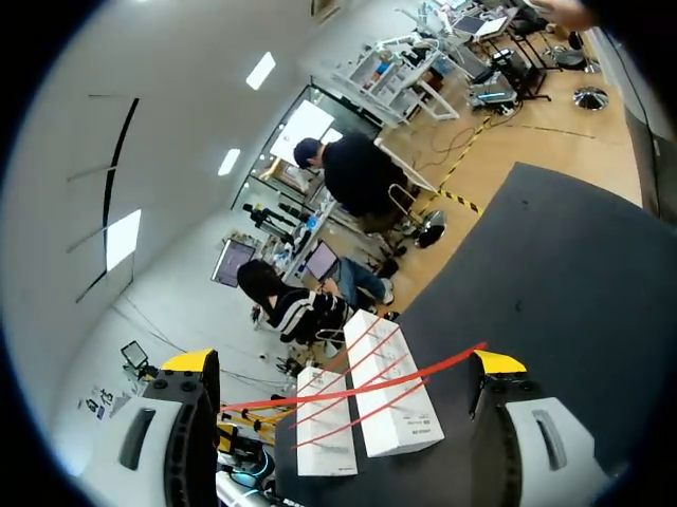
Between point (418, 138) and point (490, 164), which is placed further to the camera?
point (418, 138)

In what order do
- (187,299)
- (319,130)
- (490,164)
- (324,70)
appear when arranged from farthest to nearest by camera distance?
(324,70) → (187,299) → (319,130) → (490,164)

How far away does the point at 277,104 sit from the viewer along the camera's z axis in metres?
4.017

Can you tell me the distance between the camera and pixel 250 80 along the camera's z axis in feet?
7.503

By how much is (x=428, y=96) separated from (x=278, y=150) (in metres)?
3.268

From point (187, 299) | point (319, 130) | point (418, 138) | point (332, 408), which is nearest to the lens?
point (332, 408)

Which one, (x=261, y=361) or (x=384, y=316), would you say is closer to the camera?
(x=384, y=316)

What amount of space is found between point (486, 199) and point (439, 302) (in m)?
1.336

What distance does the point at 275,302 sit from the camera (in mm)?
1140

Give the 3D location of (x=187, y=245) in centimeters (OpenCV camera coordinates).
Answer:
(-297.5, -25.0, 348.4)

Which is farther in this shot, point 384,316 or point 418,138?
point 418,138

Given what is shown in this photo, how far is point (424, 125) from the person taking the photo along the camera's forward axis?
2876 mm

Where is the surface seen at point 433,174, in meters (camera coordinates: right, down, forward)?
(0.933, -0.881, 2.093)

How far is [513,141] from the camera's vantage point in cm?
120.8

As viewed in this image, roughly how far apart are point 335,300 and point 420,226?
1.057m

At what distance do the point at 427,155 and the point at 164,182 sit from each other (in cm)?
333.8

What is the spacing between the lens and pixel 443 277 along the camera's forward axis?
427mm

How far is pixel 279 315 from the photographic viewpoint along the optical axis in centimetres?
114.1

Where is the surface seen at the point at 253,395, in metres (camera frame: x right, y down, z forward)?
(-1.084, 1.635, 2.136)

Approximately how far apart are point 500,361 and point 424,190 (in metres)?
2.292

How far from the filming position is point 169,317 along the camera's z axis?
2.198 meters

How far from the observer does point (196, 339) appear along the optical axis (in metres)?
2.257

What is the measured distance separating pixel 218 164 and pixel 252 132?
1.158 m
